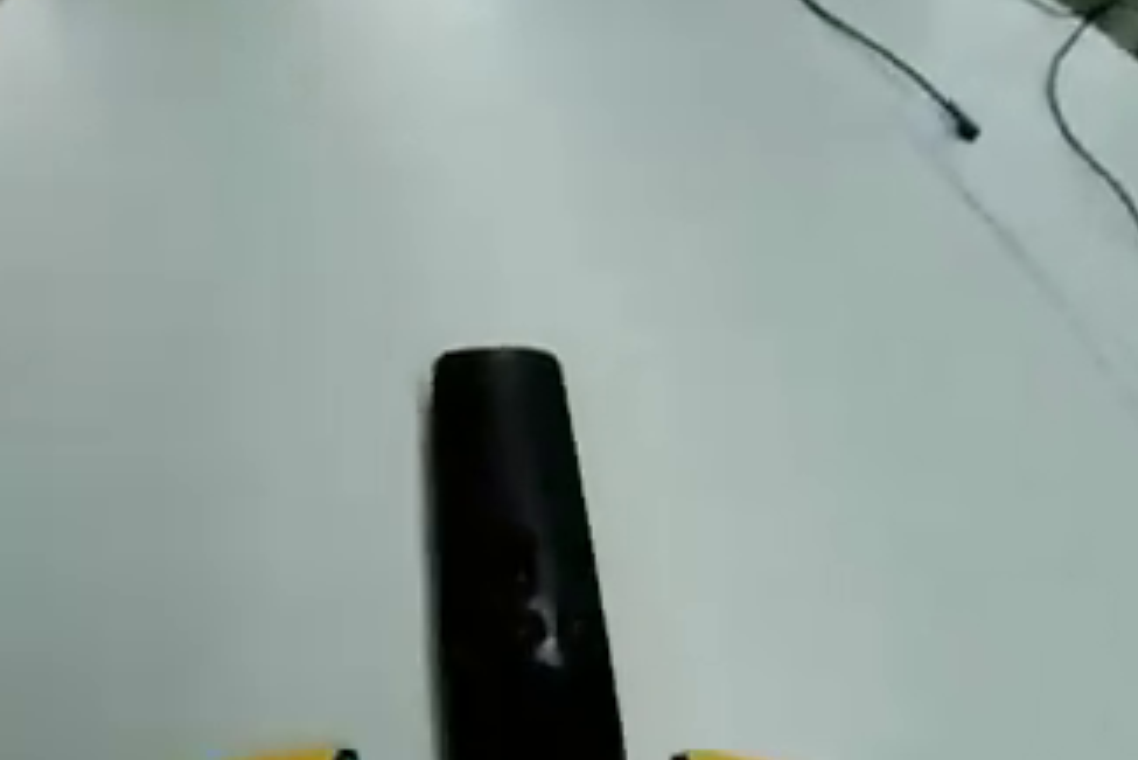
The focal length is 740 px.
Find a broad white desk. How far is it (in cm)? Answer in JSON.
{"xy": [82, 295], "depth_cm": 24.7}
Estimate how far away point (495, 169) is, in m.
0.30
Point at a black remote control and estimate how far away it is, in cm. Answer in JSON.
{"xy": [530, 639], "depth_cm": 16.3}
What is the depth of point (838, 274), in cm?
27.0
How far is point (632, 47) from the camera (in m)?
0.39
